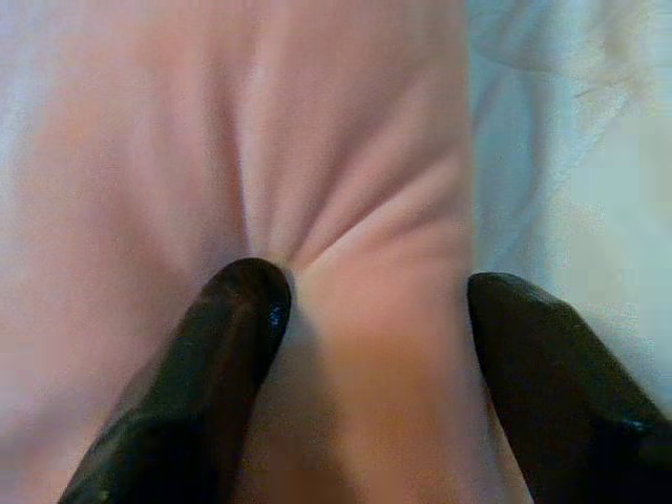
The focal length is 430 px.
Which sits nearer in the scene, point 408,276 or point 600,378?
point 600,378

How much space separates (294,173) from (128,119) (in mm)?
37

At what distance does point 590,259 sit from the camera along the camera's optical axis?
131 millimetres

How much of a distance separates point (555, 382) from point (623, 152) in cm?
10.9

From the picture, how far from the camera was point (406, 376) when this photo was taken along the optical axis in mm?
85

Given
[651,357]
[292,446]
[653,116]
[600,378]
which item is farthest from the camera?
[653,116]

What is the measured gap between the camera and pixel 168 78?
0.092 meters

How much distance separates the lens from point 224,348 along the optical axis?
0.067m

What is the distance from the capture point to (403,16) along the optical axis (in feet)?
0.312

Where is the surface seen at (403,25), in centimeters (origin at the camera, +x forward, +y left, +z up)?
(9.5, -1.5, 5.0)

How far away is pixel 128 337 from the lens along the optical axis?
85 millimetres

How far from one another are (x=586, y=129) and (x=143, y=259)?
0.493 ft

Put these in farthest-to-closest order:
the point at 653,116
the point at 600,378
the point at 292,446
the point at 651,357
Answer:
the point at 653,116 > the point at 651,357 > the point at 292,446 > the point at 600,378

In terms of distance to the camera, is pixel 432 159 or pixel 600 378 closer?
pixel 600 378

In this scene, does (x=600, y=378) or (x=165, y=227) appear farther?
(x=165, y=227)

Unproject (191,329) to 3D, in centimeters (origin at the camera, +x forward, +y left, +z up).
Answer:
(7.0, 2.3, -1.3)

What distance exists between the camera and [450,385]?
0.084 metres

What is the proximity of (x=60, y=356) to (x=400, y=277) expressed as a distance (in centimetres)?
6.9

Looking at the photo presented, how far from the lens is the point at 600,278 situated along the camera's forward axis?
0.127m

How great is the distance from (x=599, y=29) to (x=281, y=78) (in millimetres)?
146

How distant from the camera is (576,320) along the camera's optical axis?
7.3 cm

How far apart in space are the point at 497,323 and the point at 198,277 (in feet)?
0.209

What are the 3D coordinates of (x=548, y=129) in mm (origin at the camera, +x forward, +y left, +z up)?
(158, -79, 44)
